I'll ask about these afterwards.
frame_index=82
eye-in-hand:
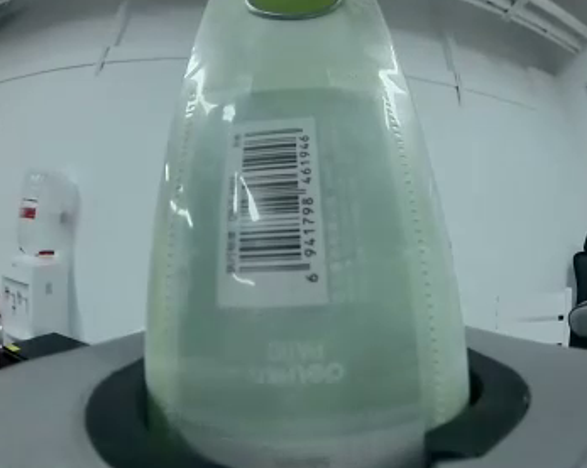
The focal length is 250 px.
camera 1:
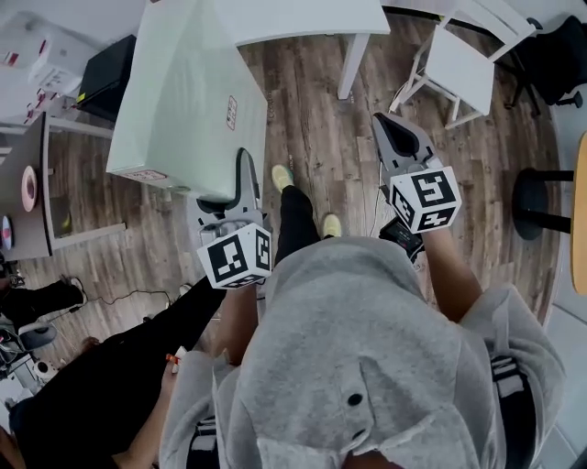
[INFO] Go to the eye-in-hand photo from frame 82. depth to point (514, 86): 150cm.
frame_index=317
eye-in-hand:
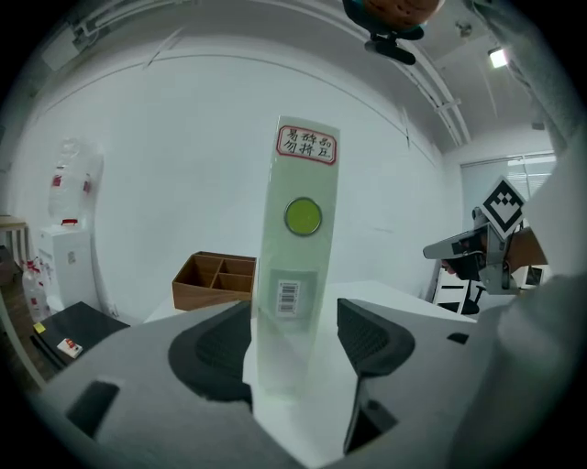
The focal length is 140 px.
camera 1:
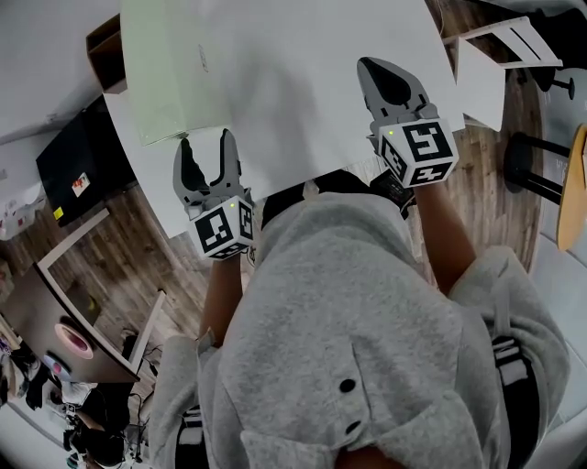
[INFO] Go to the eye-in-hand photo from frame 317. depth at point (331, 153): 10cm.
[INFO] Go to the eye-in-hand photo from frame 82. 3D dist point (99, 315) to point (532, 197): 293cm.
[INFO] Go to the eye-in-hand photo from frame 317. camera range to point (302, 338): 11cm.
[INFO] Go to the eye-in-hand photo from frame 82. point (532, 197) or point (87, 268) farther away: Point (532, 197).
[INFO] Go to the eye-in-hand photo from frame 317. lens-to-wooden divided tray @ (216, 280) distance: 31cm.
